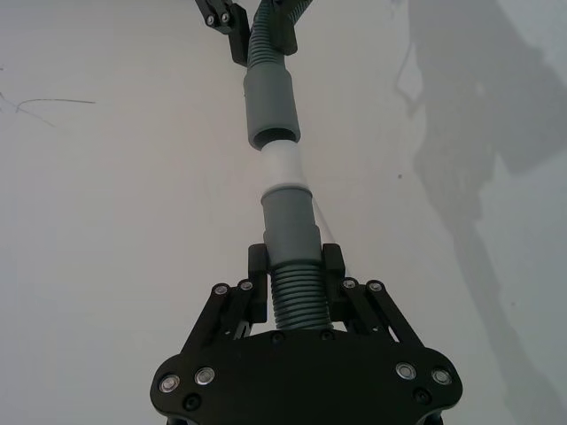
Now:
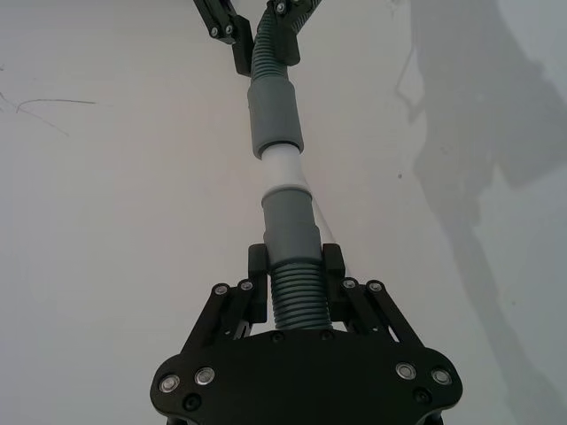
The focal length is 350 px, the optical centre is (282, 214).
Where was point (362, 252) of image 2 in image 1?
[362, 251]
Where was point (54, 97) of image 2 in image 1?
[53, 97]
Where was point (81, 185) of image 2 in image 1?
[79, 184]
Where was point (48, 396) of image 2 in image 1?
[45, 396]
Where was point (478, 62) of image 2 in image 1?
[478, 55]
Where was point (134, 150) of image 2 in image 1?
[132, 150]
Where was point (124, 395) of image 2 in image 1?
[122, 396]
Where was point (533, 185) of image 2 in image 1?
[534, 179]
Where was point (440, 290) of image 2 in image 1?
[440, 289]
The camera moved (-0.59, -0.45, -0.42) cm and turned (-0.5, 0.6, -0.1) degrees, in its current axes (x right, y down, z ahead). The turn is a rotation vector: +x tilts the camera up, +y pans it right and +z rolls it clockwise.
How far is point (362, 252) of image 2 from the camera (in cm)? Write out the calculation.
Same point in image 1: (362, 251)
Lens distortion: small
With the camera's turn undone = (362, 251) rotated by (0.5, -0.6, 0.1) degrees = (358, 248)
Shift in x = 358 - 362 = -4 px, too small to triangulate
Depth: about 36.4 cm
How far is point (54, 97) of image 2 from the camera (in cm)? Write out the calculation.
Same point in image 1: (53, 97)
Lens distortion: small
With the camera's turn undone = (53, 97) rotated by (0.5, -0.6, 0.1) degrees = (47, 92)
Shift in x = 47 - 54 = -7 px, too small to triangulate
Depth: about 43.2 cm
